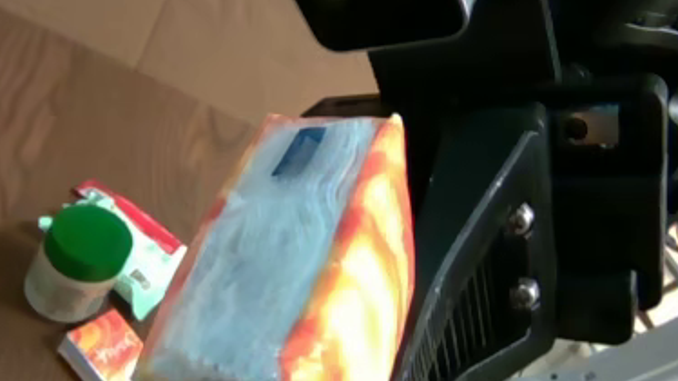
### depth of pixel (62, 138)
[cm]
65 centimeters.

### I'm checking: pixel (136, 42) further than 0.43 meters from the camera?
Yes.

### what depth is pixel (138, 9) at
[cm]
78 centimeters.

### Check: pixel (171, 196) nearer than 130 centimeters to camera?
Yes.

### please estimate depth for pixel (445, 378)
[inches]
5 inches.

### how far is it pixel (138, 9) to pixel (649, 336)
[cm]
69 centimeters.

